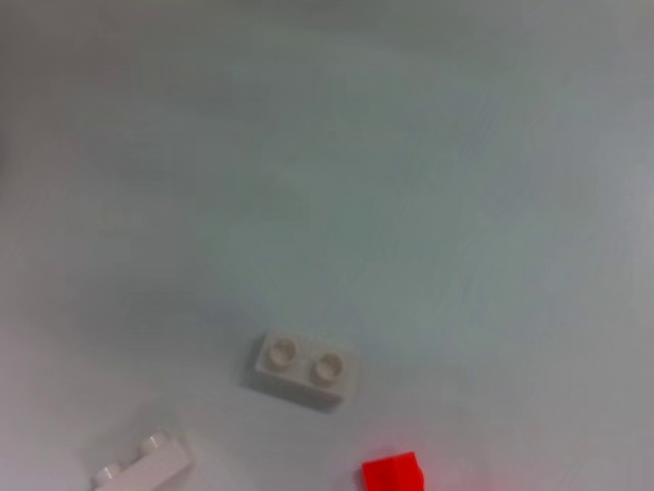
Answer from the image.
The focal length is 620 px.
Depth to the spot at pixel (486,251), please. In m, please. Digits only.
0.230

Depth to the spot at pixel (449,437), please. In m, please. Digits only.
0.209

Depth to the spot at pixel (113,444), please. In m, please. Digits only.
0.201

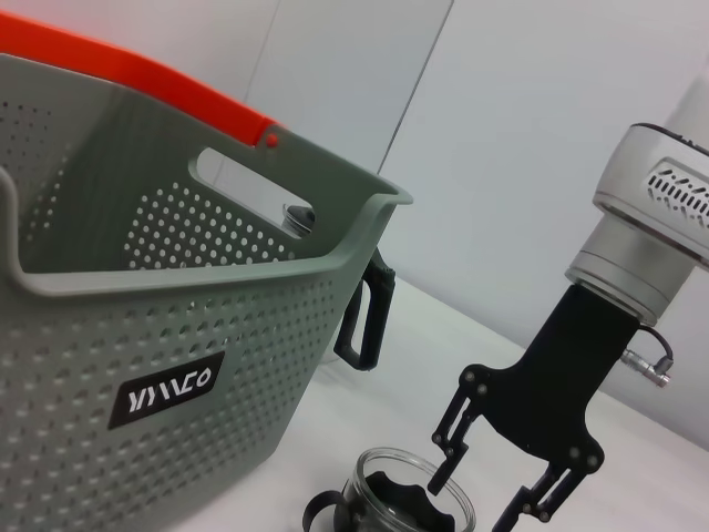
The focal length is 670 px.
Depth to the spot at pixel (591,139), please. In m, please. Digits only.
0.862

Depth to the spot at pixel (222,371), please. In m, please. Digits only.
0.304

Depth to the spot at pixel (698,451), please. In m, please. Digits only.
0.816

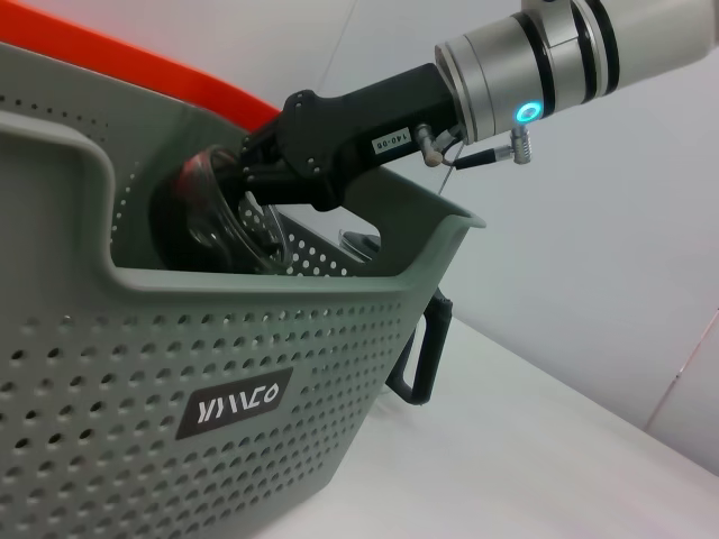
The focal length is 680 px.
Depth to the spot at pixel (25,522), please. In m, please. Digits only.
0.212

Depth to the spot at pixel (511,203), please. In m, please. Digits only.
0.929

Depth to the spot at pixel (283,518), please. In m, please. Digits only.
0.383

